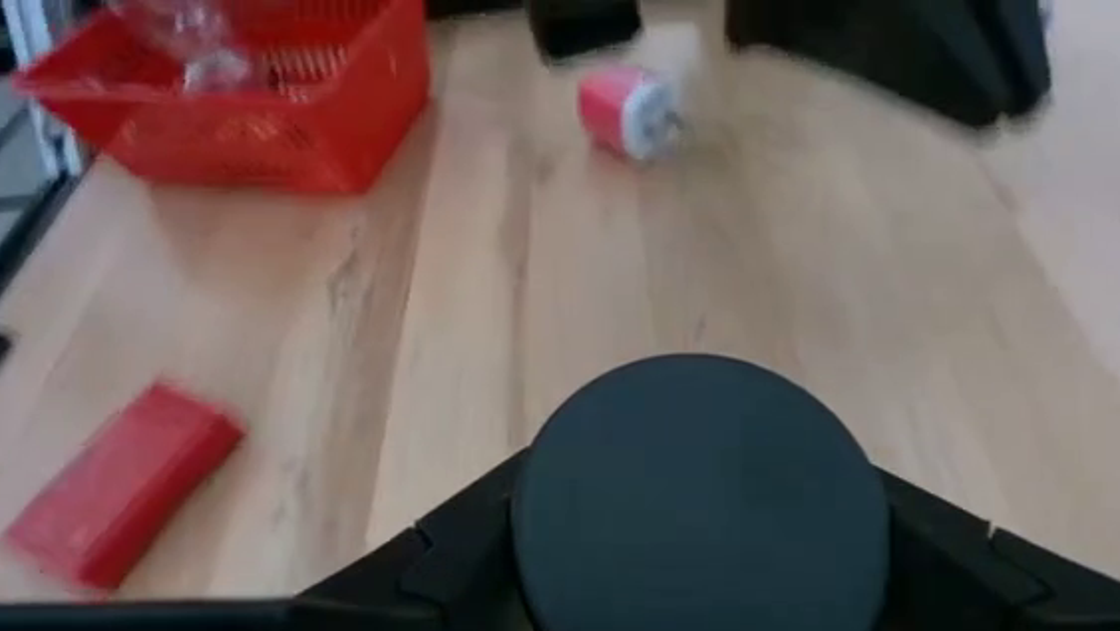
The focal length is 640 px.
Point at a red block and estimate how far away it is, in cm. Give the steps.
Location: (122, 480)
Opposite edges: (84, 450), (165, 520)
Apparent size = sqrt((165 - 84)^2 + (520 - 450)^2) = 107 px
Actual size ≈ 3.5 cm
Distance from the camera = focal length * actual size / apparent size = 640 * 3.5 / 107 = 20.9 cm
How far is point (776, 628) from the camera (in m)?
0.069
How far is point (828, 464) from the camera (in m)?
0.078
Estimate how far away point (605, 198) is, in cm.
27.3
